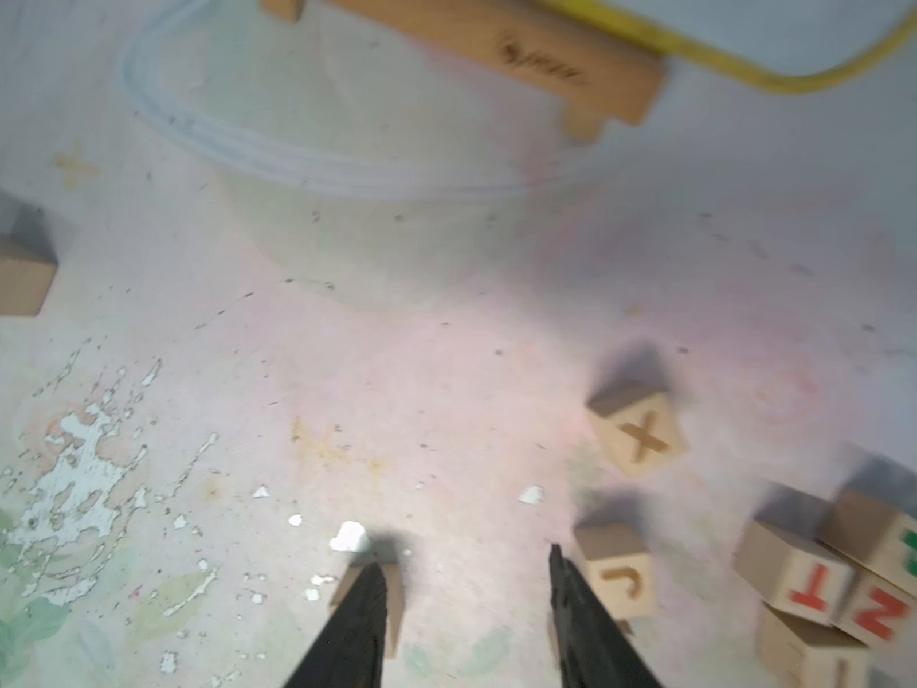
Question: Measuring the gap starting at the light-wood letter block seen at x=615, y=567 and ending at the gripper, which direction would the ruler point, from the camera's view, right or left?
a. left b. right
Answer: a

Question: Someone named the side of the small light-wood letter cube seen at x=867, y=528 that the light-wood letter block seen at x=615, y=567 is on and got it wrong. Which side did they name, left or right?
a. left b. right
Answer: b

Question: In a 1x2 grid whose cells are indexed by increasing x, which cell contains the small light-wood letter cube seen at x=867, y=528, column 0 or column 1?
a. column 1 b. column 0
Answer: a

